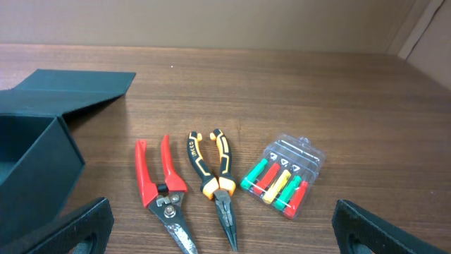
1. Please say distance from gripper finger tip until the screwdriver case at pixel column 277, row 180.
approx. 19.7 centimeters
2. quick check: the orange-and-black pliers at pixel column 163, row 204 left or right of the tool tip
left
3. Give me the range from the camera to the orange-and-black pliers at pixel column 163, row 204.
approx. 24.3 centimeters
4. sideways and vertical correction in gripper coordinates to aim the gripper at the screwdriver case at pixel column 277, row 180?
6.5 centimeters to the right, 10.5 centimeters down
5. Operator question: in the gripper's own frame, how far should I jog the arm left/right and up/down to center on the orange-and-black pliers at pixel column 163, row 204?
6.4 centimeters to the left, 10.6 centimeters down
